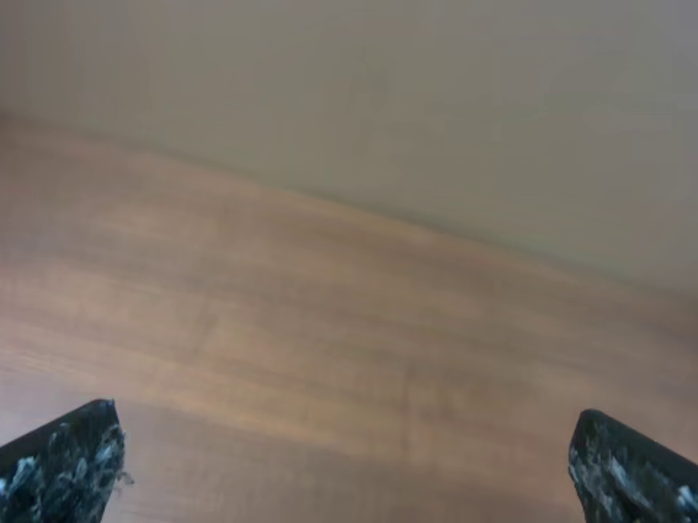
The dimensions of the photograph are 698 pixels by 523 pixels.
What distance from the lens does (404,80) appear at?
569 mm

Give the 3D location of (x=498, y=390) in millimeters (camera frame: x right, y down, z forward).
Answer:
(129, 112, 407)

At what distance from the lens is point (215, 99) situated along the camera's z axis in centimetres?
59.7

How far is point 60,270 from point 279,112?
32.6 cm

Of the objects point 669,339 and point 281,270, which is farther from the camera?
point 669,339

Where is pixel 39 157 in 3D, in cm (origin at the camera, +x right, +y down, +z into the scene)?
(-35.4, -11.9, 53.8)

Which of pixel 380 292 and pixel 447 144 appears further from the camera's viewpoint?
pixel 447 144

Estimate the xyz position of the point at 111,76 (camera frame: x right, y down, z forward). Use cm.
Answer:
(-29.9, -23.3, 59.2)

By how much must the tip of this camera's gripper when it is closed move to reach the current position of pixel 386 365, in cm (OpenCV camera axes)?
(3.1, 5.3, 30.1)

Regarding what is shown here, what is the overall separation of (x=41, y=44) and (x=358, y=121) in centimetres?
40.1

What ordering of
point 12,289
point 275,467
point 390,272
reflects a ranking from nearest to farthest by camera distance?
point 275,467 → point 12,289 → point 390,272

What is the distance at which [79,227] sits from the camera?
44.5cm

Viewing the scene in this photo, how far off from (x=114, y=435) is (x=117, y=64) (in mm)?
614

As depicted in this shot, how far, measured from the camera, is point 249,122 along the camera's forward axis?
609mm

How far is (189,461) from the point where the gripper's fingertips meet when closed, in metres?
0.222

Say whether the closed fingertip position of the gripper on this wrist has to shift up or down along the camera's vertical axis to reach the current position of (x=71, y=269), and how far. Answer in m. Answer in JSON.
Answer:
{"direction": "up", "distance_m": 0.027}

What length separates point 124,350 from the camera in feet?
1.098

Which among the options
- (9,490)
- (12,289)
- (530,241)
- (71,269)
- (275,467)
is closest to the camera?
(9,490)

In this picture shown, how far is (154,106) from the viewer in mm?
607

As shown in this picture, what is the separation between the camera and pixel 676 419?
1.444 feet

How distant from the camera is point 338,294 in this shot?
46.5 centimetres

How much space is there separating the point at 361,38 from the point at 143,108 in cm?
29.3

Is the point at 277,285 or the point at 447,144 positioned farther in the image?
the point at 447,144

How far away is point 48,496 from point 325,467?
0.245 meters

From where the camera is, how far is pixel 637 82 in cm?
54.8

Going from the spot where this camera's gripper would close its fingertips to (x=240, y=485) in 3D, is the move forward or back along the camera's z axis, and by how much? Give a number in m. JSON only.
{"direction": "forward", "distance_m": 0.178}

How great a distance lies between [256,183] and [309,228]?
11.8cm
